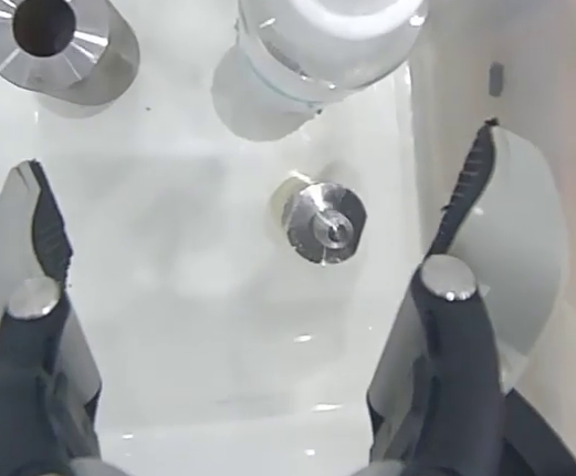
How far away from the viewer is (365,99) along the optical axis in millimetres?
198

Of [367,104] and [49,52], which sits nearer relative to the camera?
[49,52]

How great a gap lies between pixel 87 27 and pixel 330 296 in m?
0.130

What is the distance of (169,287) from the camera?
206 millimetres

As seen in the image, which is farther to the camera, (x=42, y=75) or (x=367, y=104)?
(x=367, y=104)

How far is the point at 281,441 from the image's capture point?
222 mm

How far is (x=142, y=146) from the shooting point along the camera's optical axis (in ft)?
0.641

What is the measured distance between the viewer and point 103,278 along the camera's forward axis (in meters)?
0.203

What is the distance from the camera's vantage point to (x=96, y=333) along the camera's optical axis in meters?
0.207

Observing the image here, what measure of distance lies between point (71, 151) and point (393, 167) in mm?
122

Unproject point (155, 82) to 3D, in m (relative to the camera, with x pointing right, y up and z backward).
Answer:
(-0.051, 0.058, -0.191)

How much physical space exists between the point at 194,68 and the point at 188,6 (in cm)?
2.3

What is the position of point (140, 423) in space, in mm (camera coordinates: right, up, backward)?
(-58, -71, -215)

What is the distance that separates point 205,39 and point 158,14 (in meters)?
0.020

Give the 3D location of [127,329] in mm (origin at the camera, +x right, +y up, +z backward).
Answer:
(-62, -34, -208)

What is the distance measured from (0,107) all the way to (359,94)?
5.34 inches

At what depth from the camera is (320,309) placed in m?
0.213

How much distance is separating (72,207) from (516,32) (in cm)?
16.2

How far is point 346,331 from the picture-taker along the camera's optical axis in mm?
215

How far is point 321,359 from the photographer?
21.7 cm
